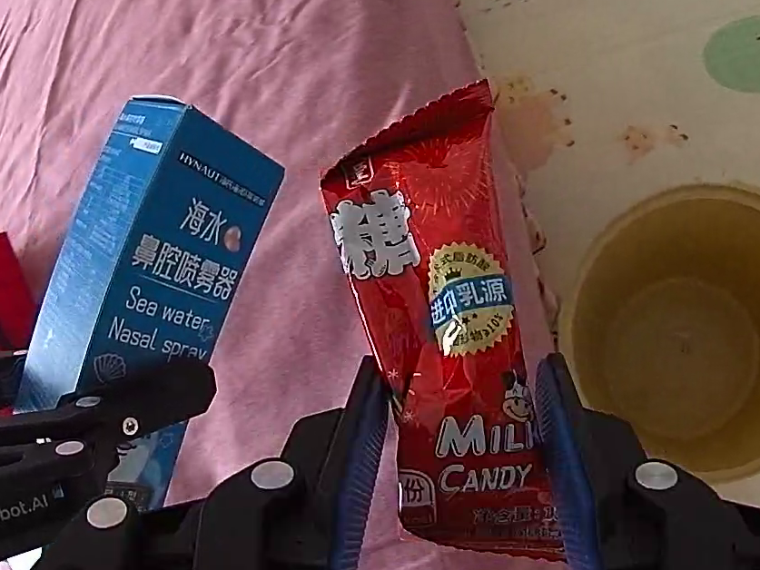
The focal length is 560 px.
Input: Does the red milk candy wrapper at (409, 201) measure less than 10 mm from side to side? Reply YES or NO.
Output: NO
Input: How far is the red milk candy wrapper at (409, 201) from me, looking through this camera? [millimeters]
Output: Approximately 126 mm.
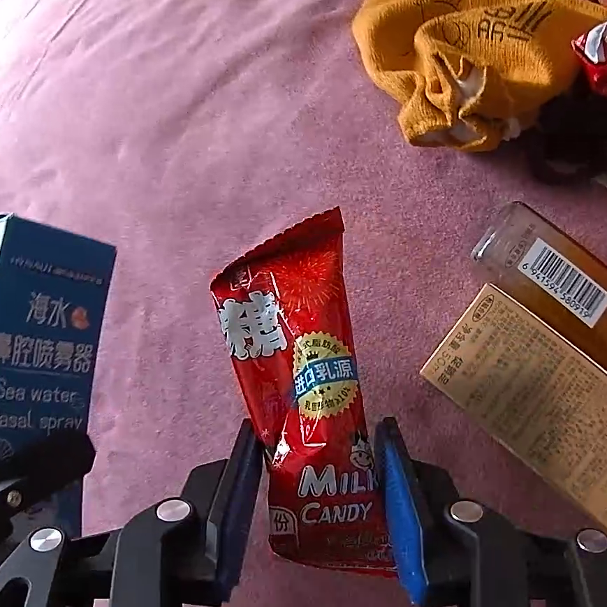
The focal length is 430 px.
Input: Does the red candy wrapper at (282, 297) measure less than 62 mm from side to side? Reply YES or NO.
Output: YES
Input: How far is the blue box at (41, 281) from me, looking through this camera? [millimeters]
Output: Approximately 120 mm.
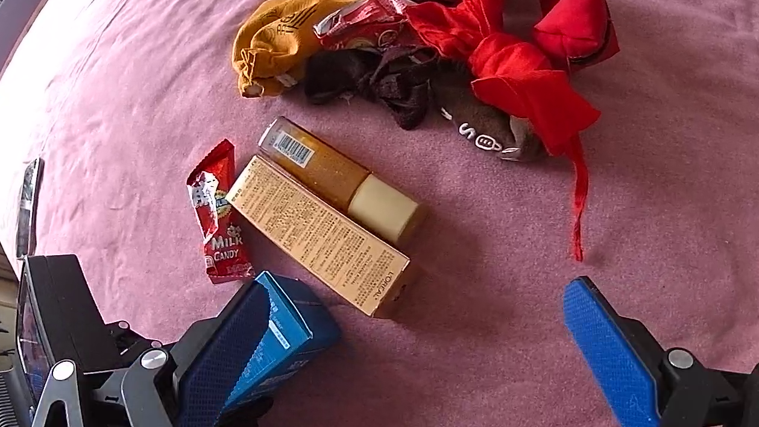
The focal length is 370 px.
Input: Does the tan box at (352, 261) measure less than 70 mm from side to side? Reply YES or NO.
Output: YES
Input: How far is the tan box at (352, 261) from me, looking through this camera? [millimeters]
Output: Approximately 185 mm.
